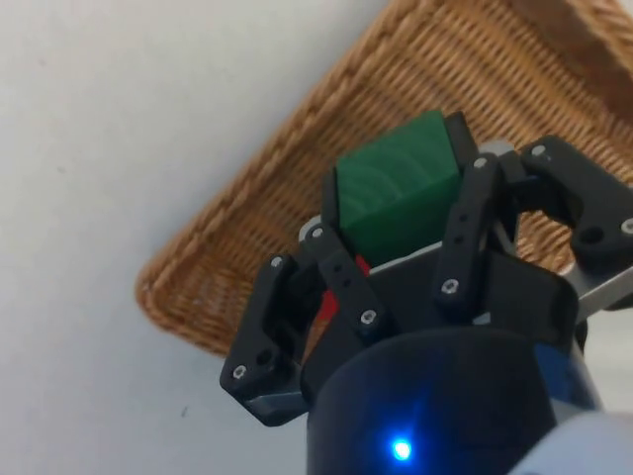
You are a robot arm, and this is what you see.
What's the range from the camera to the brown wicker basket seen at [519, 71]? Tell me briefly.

The camera sees the brown wicker basket seen at [519, 71] at a depth of 34.2 cm.

